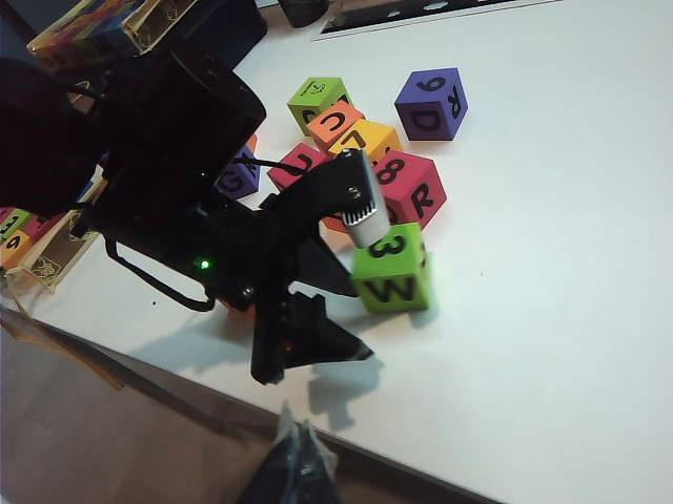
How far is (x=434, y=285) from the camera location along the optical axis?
389mm

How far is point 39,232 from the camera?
2.057 feet

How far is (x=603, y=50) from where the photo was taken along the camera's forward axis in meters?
0.48

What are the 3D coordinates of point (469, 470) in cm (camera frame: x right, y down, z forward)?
(7.8, 13.6, 29.6)

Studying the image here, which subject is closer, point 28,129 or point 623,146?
point 28,129

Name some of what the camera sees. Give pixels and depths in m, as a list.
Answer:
- pink foam cube (410, 184): 0.399 m

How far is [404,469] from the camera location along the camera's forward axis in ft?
1.07

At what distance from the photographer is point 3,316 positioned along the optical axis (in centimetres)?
80.7

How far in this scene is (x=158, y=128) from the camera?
0.763ft

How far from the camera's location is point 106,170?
24.7 centimetres

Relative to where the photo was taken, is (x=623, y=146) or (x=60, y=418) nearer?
(x=623, y=146)

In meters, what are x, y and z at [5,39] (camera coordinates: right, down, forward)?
(-1.756, -1.103, 2.477)

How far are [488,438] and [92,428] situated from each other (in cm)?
154.8

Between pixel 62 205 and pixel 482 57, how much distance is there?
1.566ft

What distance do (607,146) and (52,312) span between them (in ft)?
2.07

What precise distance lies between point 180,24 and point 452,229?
626mm

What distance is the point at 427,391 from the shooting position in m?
0.34

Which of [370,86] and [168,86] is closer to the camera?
[168,86]
